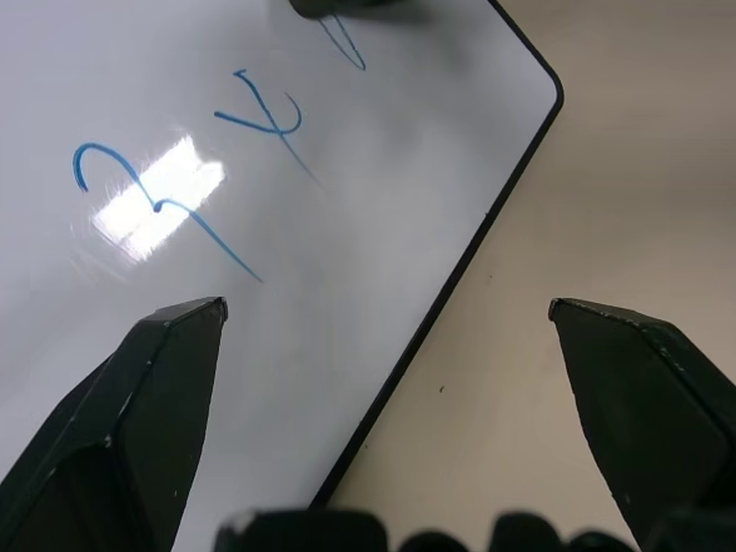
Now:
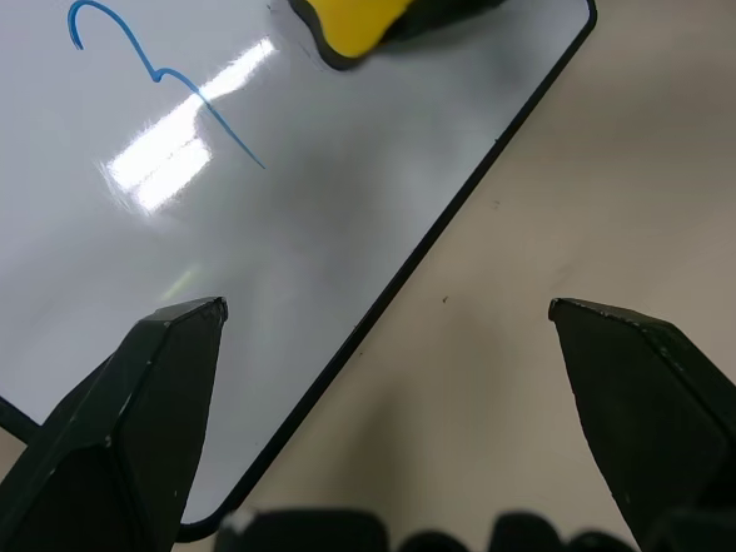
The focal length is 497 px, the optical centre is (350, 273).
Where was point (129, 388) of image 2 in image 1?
on the gripper
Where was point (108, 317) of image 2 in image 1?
hidden
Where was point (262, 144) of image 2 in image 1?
[232, 234]
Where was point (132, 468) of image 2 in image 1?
on the gripper
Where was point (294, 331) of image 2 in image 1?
[271, 406]
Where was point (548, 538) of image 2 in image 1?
on the gripper
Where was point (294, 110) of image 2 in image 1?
[261, 199]
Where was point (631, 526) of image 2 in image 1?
on the gripper
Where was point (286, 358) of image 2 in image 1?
[264, 433]
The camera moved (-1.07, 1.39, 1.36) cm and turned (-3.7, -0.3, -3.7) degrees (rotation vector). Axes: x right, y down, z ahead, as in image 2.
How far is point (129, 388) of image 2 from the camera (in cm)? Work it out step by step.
Same point in image 1: it moves with the camera, so can't triangulate
Depth ≈ 6.4 cm
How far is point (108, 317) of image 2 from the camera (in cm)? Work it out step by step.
Same point in image 1: hidden, so can't triangulate
Depth ≈ 13.2 cm
